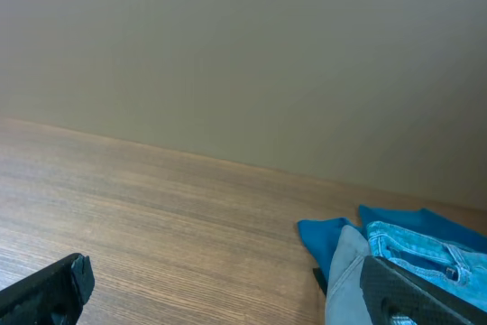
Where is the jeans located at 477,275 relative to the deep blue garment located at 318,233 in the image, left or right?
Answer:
right
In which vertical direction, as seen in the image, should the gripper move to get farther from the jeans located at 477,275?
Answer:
up
